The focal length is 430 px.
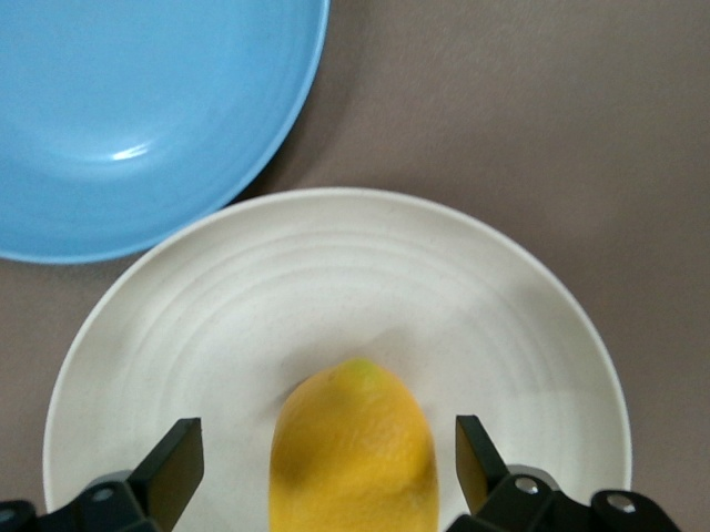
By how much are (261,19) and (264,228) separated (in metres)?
0.080

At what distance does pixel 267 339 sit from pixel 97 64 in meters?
0.127

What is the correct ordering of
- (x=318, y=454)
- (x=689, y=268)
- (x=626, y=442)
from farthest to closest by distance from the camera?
1. (x=689, y=268)
2. (x=626, y=442)
3. (x=318, y=454)

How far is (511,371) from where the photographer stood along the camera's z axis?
17.0 cm

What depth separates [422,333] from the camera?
0.555 ft

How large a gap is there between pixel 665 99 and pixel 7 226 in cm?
26.4

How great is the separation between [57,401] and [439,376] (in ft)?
0.465

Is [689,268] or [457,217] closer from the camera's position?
[457,217]

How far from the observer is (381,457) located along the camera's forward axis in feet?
0.435

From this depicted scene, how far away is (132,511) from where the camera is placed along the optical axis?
0.313ft

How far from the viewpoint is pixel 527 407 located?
0.171 metres

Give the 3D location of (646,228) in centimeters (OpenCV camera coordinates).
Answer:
(12.2, -1.7, 18.1)

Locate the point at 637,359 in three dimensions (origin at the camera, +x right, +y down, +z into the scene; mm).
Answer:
(124, 41, 188)

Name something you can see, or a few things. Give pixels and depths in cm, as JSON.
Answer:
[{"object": "lemon", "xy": [355, 448], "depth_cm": 13.3}]

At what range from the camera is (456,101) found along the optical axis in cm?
17.5

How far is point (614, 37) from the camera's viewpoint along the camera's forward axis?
17.1 cm

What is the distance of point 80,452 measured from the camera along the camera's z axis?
0.159 m

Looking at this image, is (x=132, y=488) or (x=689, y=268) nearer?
(x=132, y=488)
